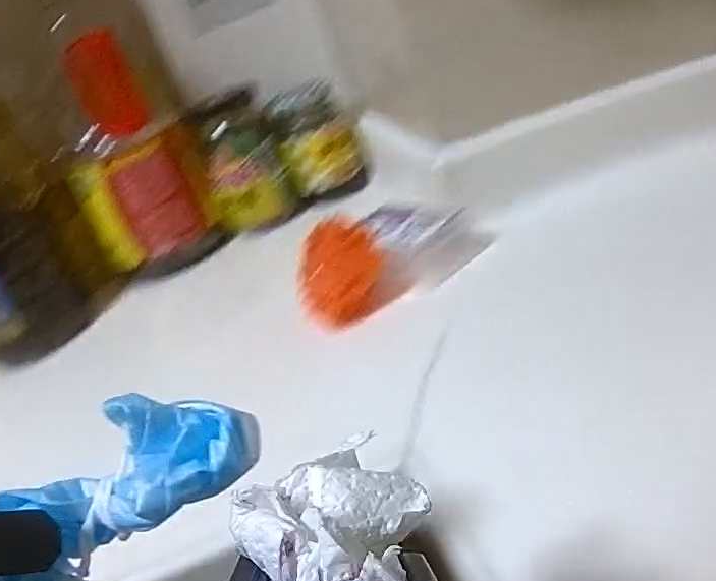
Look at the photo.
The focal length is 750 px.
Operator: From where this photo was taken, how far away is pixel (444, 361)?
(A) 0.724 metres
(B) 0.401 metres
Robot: B
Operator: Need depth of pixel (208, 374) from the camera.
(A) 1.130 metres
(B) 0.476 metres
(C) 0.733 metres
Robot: B
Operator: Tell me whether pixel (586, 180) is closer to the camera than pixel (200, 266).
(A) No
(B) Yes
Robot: B
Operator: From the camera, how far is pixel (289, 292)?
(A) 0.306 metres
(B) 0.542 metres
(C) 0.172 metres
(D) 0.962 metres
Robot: B
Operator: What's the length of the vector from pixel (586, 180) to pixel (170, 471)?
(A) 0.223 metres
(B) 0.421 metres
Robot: B
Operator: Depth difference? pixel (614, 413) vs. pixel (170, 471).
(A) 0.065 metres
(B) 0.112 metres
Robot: B
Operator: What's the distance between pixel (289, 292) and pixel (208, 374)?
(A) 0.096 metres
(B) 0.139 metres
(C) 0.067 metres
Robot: A
